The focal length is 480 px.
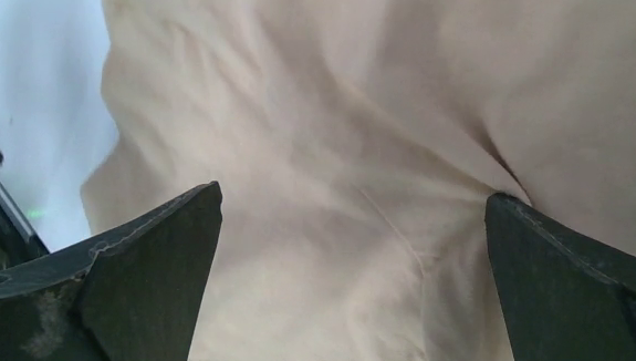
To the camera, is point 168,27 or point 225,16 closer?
point 225,16

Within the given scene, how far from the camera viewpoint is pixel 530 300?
111mm

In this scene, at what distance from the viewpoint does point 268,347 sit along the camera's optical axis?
0.22 metres

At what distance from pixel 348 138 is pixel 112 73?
0.476ft

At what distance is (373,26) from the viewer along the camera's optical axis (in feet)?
0.52

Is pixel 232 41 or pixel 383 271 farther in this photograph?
pixel 232 41

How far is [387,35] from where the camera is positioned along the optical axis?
157mm

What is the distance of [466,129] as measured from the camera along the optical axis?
147 millimetres

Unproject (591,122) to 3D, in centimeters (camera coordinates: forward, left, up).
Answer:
(12.6, -7.6, 1.6)

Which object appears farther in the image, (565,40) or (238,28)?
(238,28)

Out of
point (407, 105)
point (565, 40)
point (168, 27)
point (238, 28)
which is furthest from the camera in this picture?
point (168, 27)

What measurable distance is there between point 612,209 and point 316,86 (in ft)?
0.35

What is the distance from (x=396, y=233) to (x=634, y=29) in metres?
0.10

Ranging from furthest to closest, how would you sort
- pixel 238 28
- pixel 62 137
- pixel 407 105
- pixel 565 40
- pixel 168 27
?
pixel 62 137, pixel 168 27, pixel 238 28, pixel 407 105, pixel 565 40

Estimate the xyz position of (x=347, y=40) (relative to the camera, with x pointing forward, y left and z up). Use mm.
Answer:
(166, -11, 50)

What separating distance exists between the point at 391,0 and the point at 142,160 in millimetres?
155

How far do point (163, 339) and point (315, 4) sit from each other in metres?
0.12

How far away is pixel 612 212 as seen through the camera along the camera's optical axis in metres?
0.13

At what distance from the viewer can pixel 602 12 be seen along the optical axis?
4.70 inches

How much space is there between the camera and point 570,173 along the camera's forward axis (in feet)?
0.43

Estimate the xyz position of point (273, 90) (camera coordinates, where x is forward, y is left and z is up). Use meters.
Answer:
(0.191, 0.017, 0.036)

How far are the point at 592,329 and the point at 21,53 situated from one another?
333 millimetres

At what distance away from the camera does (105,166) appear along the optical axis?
270mm
